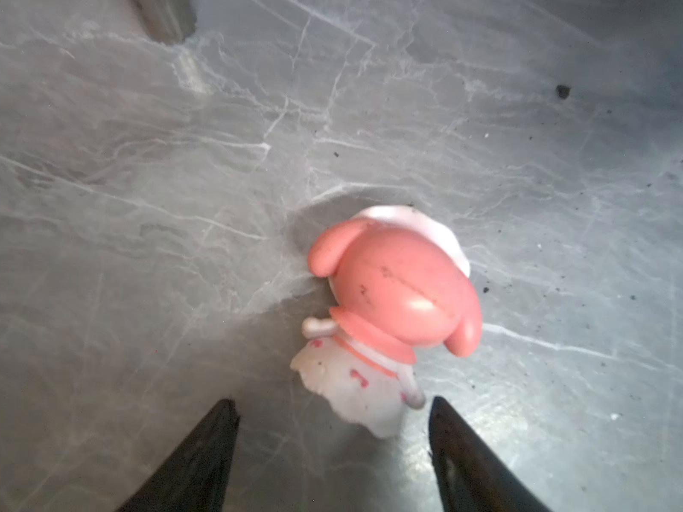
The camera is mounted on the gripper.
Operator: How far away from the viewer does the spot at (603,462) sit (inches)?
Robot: Approximately 4.7 inches.
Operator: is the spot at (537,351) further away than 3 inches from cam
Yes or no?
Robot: Yes.
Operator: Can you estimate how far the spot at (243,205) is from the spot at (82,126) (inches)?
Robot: Approximately 2.7 inches.
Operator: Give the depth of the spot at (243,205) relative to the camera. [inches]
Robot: Approximately 4.4 inches.
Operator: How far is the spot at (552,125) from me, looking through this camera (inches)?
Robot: Approximately 5.5 inches.
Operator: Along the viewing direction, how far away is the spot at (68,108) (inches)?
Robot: Approximately 4.3 inches.
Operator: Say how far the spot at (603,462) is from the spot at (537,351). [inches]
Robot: Approximately 1.8 inches.
